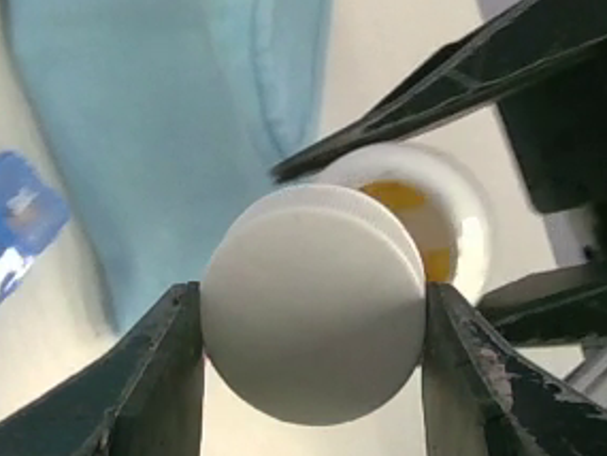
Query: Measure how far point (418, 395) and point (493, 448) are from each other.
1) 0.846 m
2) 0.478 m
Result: 2) 0.478 m
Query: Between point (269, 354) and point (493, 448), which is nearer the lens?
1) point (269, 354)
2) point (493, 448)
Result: 2) point (493, 448)
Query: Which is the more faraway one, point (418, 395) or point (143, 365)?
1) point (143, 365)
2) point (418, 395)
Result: 2) point (418, 395)
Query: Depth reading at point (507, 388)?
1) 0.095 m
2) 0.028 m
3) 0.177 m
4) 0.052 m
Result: 1) 0.095 m
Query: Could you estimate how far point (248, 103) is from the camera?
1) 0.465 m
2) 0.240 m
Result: 1) 0.465 m
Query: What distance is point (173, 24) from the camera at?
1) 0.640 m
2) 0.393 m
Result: 2) 0.393 m
